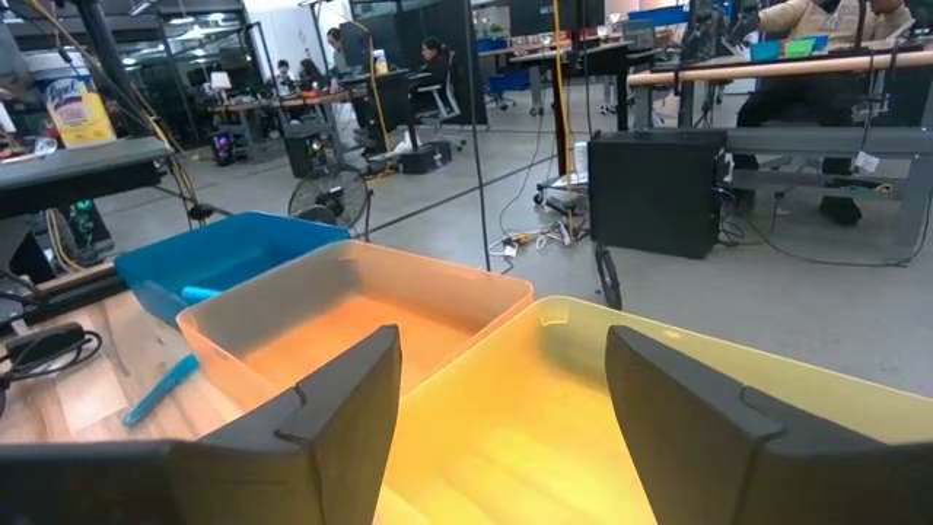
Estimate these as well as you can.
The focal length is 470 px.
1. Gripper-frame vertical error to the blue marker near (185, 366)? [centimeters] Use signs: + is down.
18.7
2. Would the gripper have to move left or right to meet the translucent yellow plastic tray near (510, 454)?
right
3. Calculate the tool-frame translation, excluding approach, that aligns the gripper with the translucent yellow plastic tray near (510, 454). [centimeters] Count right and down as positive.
[2.0, 16.0]
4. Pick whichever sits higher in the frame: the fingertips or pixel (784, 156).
pixel (784, 156)
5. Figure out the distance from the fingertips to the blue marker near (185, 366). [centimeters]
43.1
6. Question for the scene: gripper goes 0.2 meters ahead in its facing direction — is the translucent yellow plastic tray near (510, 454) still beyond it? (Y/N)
N
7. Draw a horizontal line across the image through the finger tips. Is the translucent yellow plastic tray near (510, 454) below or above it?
below
